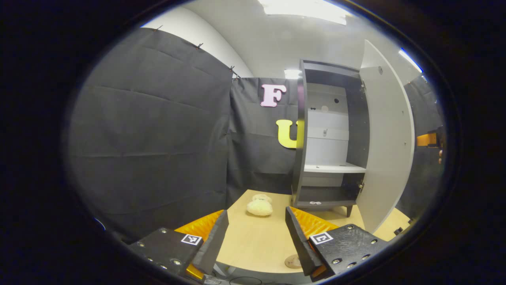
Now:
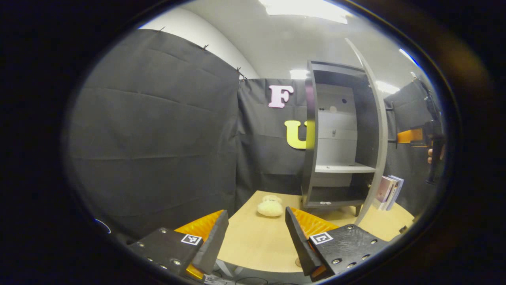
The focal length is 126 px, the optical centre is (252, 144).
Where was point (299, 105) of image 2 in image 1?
[291, 104]
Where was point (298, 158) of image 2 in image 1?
[289, 157]
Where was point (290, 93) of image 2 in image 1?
[282, 92]
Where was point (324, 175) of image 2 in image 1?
[314, 175]
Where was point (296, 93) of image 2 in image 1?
[288, 92]
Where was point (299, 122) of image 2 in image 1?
[290, 122]
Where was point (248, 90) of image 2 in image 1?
[240, 89]
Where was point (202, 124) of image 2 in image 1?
[194, 122]
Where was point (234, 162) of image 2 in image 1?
[225, 160]
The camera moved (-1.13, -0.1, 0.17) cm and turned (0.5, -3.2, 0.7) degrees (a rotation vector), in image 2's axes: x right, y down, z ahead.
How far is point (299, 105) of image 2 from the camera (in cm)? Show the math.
Same point in image 1: (291, 104)
Lens distortion: too large to triangulate
Depth ≈ 75.1 cm
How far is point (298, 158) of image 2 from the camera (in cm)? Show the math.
Same point in image 1: (289, 157)
Lens distortion: small
Without the rotation = (289, 157) rotated by (-0.5, 3.2, -0.7) degrees = (297, 158)
Parallax in x = 297 - 298 = -1 px, too small to triangulate
Depth ≈ 68.2 cm
